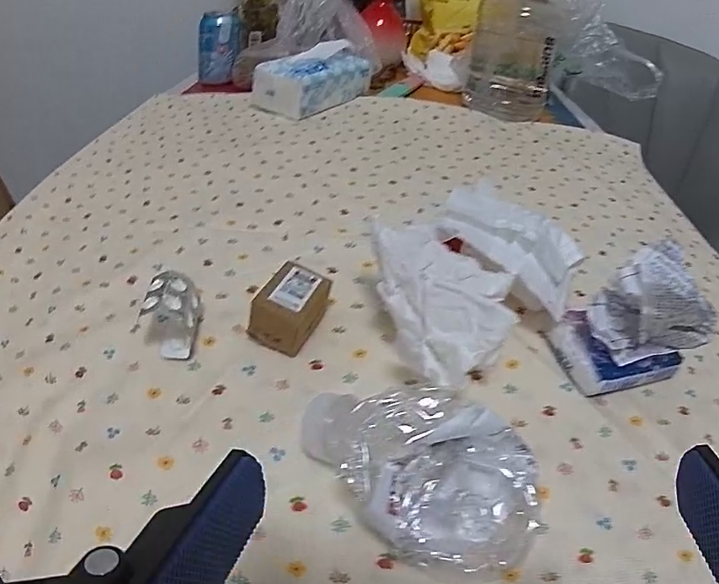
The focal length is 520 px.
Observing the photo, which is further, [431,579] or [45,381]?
[45,381]

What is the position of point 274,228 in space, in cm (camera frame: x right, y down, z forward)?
(-6.7, -4.9, 40.3)

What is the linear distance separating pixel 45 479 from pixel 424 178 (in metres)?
0.410

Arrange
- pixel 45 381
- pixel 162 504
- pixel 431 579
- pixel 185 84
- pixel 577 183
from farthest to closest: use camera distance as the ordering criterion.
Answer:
pixel 185 84 → pixel 577 183 → pixel 45 381 → pixel 162 504 → pixel 431 579

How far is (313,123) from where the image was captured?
60.2 centimetres

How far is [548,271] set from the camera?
314 mm

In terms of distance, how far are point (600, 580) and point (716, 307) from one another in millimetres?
278

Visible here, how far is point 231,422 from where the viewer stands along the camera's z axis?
0.253 m

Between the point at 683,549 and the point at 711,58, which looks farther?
the point at 711,58

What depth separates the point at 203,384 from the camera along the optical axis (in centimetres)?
27.3

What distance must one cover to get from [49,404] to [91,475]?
0.060 m

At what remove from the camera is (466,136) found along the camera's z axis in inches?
23.62

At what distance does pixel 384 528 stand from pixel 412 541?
12 mm

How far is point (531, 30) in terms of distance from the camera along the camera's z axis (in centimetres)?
60.4

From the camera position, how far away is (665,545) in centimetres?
19.3

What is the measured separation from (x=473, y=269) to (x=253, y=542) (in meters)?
0.190

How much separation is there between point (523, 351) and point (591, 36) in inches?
22.91

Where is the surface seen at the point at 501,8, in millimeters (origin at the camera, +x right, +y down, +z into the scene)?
(174, -387, 610)

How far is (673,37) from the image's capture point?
95.2cm

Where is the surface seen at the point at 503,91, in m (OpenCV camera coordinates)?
(0.188, -0.280, 0.659)

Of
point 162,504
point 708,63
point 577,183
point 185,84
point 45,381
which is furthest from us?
point 708,63

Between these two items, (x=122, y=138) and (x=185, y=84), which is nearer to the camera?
(x=122, y=138)

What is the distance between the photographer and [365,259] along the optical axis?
0.372 meters
